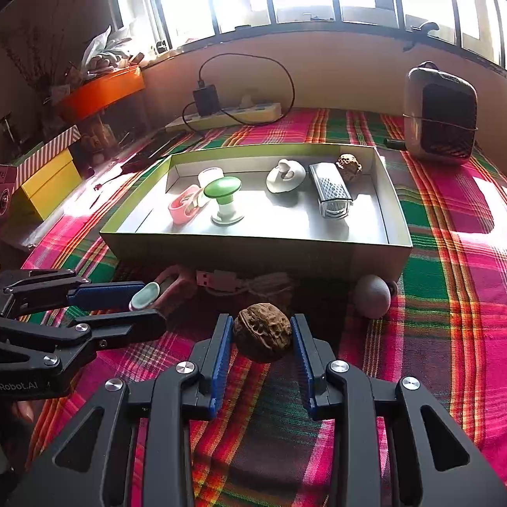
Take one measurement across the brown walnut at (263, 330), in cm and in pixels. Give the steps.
True size ~ 3.0 cm
Opposite edges: (263, 302), (263, 363)
Size in the image = 363 - 302 = 61 px
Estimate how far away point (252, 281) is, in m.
0.15
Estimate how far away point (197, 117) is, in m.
0.45
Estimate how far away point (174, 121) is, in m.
0.47
